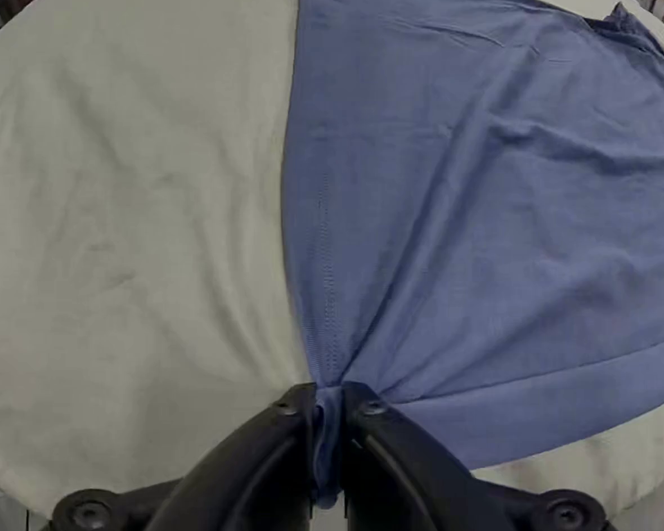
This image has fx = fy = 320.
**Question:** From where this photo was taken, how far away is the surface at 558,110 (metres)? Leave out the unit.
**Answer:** 0.166

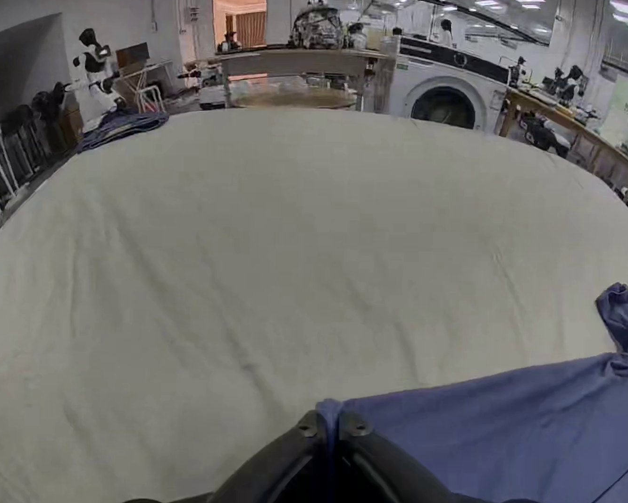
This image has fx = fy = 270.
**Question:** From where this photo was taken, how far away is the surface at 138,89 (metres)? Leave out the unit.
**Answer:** 2.883

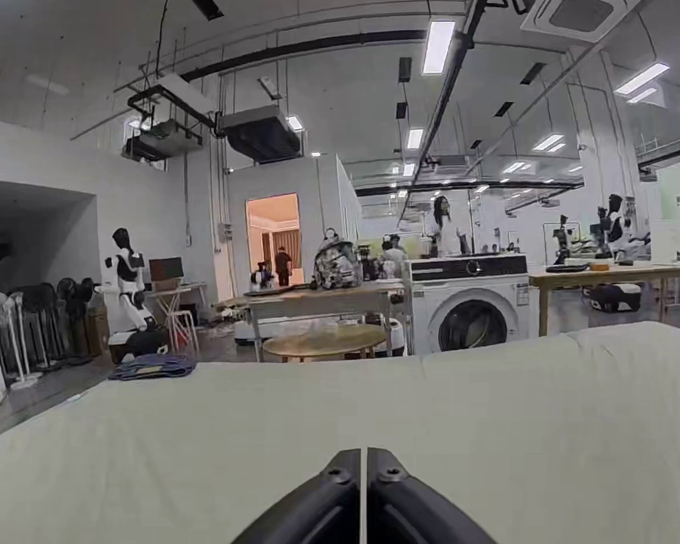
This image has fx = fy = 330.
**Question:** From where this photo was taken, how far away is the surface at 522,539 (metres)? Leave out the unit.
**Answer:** 0.238

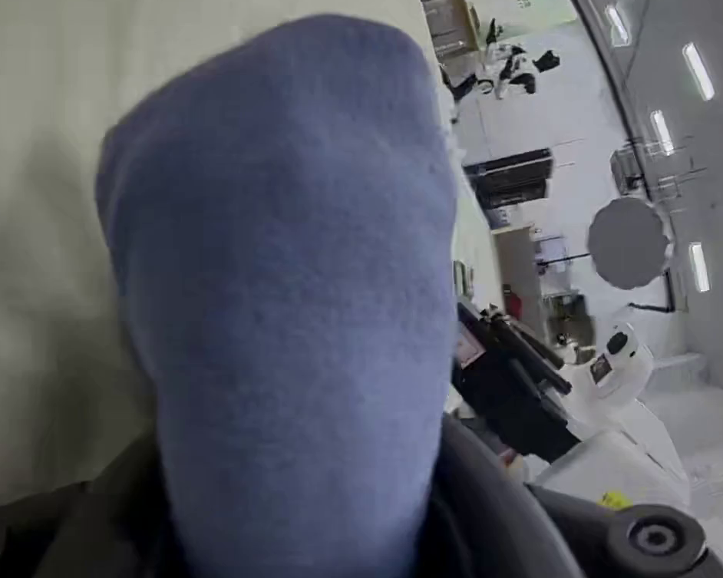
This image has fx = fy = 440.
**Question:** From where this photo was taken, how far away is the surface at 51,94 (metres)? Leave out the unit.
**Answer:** 0.115

